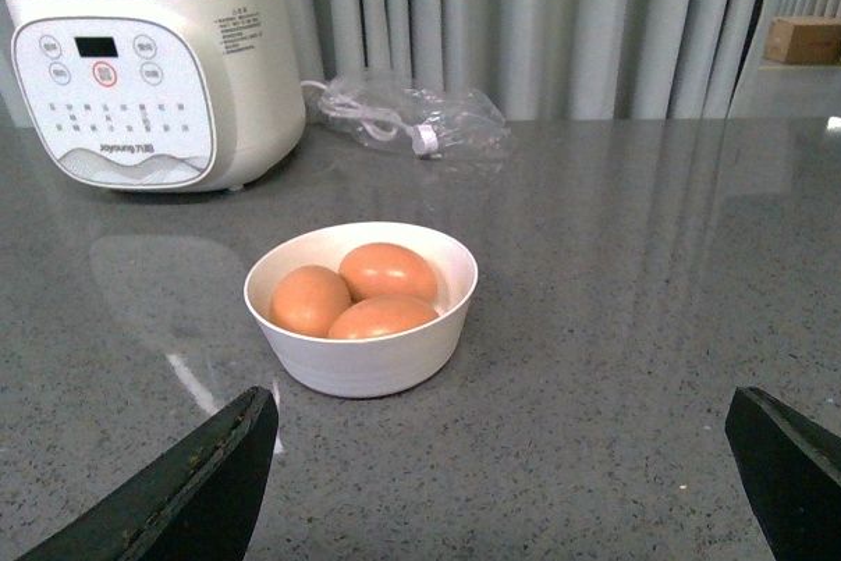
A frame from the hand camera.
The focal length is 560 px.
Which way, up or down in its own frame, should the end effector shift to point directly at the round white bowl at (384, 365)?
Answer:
Down
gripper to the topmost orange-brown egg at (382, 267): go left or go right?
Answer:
Left
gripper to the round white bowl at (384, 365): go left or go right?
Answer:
Left
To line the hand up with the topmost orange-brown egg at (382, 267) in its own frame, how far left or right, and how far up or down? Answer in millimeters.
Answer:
Left 44 mm / down 77 mm
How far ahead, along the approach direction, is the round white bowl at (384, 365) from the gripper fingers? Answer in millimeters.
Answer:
About 119 mm
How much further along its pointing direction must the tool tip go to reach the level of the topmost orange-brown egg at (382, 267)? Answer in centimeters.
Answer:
About 18.9 cm
